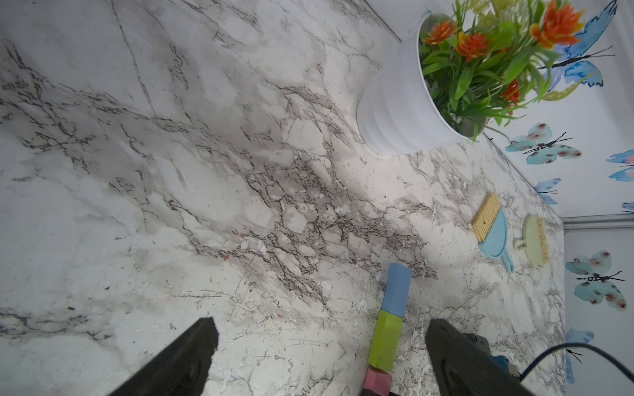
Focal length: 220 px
The blue block at x=399, y=278 lies at a distance from the green block at x=381, y=358 of about 91 millimeters.
The width of the green block at x=381, y=358 is 32 millimeters.
From where the picture was taken, the green block at x=381, y=358 is about 266 millimeters away.
